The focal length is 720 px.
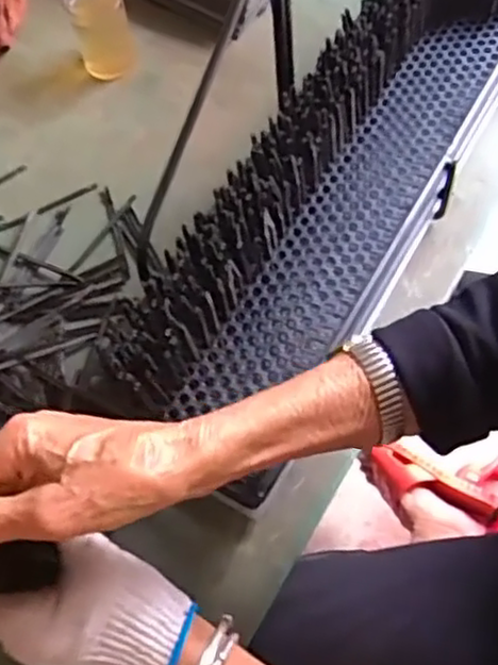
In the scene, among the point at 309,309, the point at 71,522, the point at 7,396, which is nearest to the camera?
the point at 71,522

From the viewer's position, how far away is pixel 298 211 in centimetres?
54.6

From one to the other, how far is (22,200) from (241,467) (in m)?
0.41

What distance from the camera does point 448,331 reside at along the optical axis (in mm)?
404

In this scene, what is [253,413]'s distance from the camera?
1.251ft

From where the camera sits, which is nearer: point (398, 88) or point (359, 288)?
point (359, 288)

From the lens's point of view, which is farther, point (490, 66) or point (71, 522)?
point (490, 66)

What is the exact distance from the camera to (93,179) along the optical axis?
67.6cm

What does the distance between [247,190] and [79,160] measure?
25.2cm

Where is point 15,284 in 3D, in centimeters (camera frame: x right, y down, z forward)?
(-20.0, -4.4, 62.9)

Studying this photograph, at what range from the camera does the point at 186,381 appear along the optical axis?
49.7 cm

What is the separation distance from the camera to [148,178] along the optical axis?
0.68 metres

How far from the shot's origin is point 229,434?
0.37m

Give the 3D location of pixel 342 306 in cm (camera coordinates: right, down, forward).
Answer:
(6.7, -2.0, 50.8)

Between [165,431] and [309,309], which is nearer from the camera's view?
[165,431]

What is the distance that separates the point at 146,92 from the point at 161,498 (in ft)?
1.70

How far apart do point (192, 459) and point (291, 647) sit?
0.26 metres

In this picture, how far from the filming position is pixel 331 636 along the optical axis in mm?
555

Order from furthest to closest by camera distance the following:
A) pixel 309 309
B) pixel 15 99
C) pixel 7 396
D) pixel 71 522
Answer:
pixel 15 99 → pixel 7 396 → pixel 309 309 → pixel 71 522

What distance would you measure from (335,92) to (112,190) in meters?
0.24

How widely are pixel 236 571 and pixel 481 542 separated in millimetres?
212

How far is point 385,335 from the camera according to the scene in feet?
1.36

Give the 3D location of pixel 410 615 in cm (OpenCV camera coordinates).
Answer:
(12.2, 21.0, 55.2)
